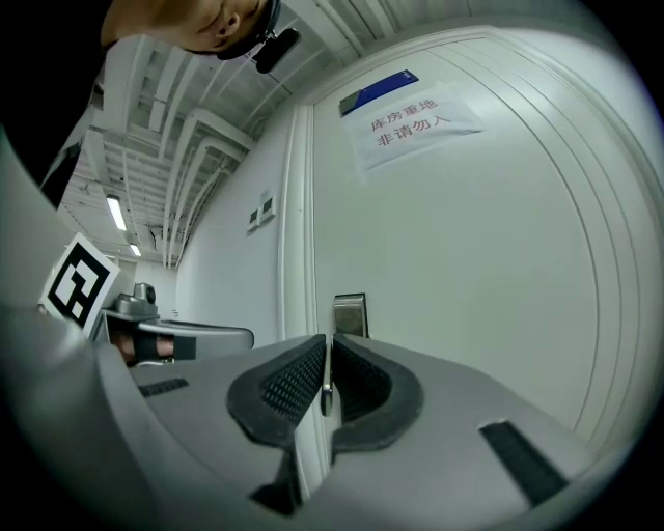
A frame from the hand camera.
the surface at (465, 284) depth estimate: 8.0in.
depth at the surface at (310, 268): 15.5in.
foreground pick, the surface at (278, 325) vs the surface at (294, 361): The surface at (294, 361).
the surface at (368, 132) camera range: 14.0in.
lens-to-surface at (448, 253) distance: 8.9in.
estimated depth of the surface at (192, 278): 59.3in.
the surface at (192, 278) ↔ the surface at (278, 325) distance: 74.9in.
